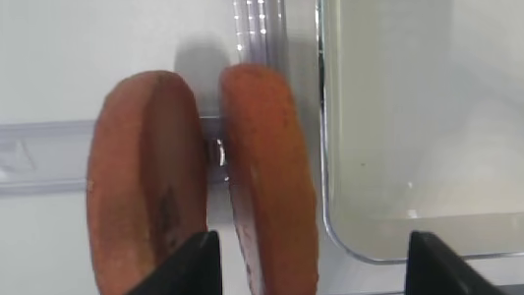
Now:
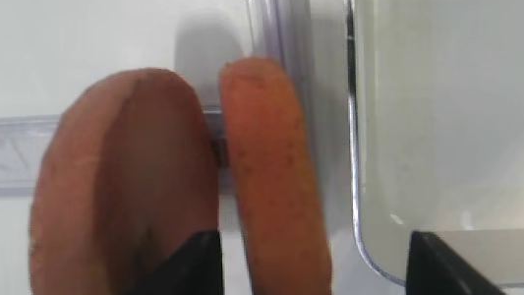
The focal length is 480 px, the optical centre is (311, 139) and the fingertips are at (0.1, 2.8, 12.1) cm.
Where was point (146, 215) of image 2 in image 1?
[168, 178]
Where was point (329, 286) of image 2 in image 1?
[314, 220]
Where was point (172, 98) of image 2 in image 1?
[181, 96]
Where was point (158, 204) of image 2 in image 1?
[174, 172]
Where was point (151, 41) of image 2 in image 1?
[154, 57]
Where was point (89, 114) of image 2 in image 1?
[128, 95]
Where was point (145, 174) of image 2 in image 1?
[166, 146]
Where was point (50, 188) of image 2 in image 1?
[104, 143]
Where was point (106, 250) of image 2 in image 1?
[146, 191]
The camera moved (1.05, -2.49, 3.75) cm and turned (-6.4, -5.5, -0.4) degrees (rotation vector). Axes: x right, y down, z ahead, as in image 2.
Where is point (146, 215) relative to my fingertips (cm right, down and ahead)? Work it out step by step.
In image 1: (168, 178)
Lens distortion: small
With the camera's turn undone = (168, 178) rotated by (6.4, 5.5, 0.4) degrees = (217, 123)
Parallax in y = 123 − 215 = -92 px
Pixels from centre = 123 − 139 = -16 px
Depth = (focal length × move down − pixels from centre × move ahead) ÷ parallax = (480 × (-2.49) − (-16) × 3.75) ÷ (-92) = (-1195.2 − (-60)) ÷ (-92) = -1135.2 ÷ (-92) = 12.3 cm
Right of the camera = (x − centre x) × depth ÷ focal length = (146 − 311) × 12.3 ÷ 480 = -4.2 cm
Down from the camera = (y − centre y) × depth ÷ focal length = (215 − 139) × 12.3 ÷ 480 = 1.9 cm
From the fingertips = (right, down, depth) − fingertips = (-4.2, 1.9, 12.3) − (0.1, 2.8, 12.1) = (-4.3, -0.9, 0.2) cm
Between the fingers? maybe
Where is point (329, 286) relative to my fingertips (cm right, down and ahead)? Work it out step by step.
In image 1: (314, 220)
Lens distortion: small
With the camera's turn undone = (314, 220) rotated by (6.4, 5.5, 0.4) degrees = (360, 166)
Parallax in y = 166 − 286 = -120 px
Pixels from centre = 166 − 139 = 27 px
Depth = (focal length × move down − pixels from centre × move ahead) ÷ parallax = (480 × (-2.49) − 27 × 3.75) ÷ (-120) = (-1195.2 − 101.25) ÷ (-120) = -1296.45 ÷ (-120) = 10.8 cm
Right of the camera = (x − centre x) × depth ÷ focal length = (329 − 311) × 10.8 ÷ 480 = 0.4 cm
Down from the camera = (y − centre y) × depth ÷ focal length = (286 − 139) × 10.8 ÷ 480 = 3.3 cm
From the fingertips = (right, down, depth) − fingertips = (0.4, 3.3, 10.8) − (0.1, 2.8, 12.1) = (0.3, 0.5, -1.3) cm
Between the fingers? yes
